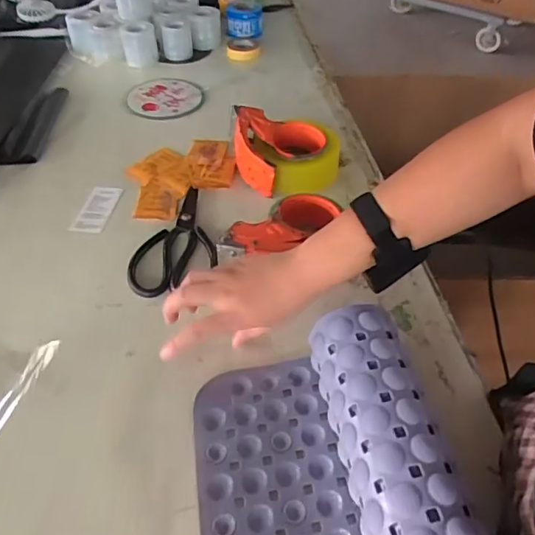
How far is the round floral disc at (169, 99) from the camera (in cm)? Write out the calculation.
Endpoints: (125, 98), (204, 98)
Physical span ~ 14.1 cm
Apparent span = 204 - 125 = 79 px
Focal length ~ 520 px
Depth = focal length * physical span / apparent span = 520 * 14.1 / 79 = 92.8 cm
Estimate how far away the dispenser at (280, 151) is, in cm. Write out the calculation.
Endpoints: (233, 151), (340, 151)
Physical span ~ 15.7 cm
Apparent span = 340 - 233 = 107 px
Depth = focal length * physical span / apparent span = 520 * 15.7 / 107 = 76.3 cm
